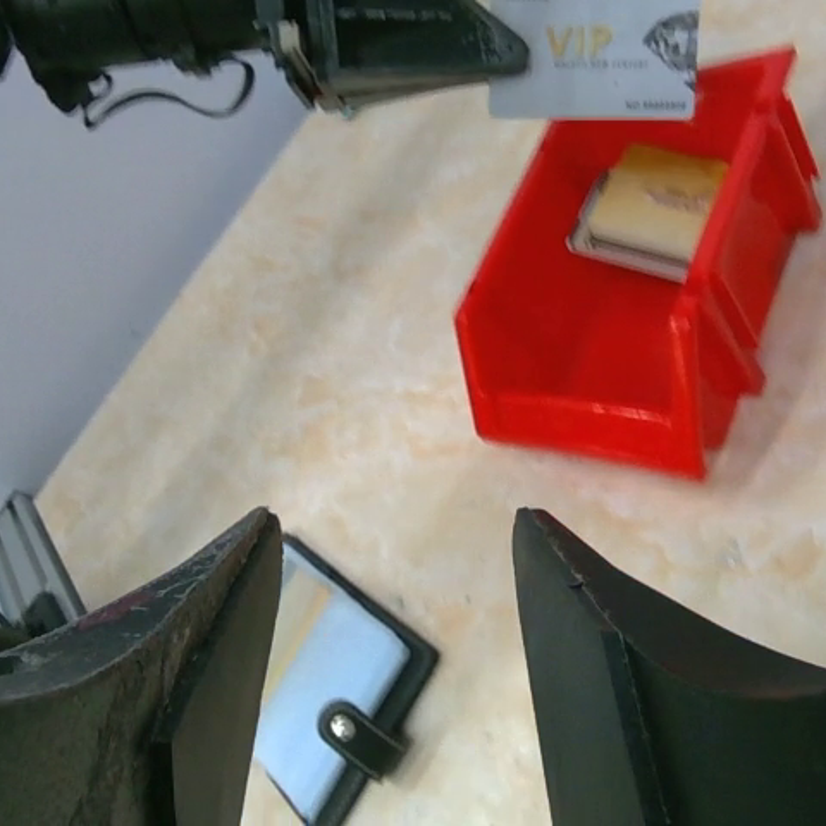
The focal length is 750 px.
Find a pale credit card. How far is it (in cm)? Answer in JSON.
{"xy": [615, 47], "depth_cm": 29.3}
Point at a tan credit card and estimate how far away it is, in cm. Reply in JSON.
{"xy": [649, 202], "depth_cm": 36.4}
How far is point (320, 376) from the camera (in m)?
0.545
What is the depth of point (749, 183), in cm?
28.9
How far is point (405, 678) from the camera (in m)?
0.357
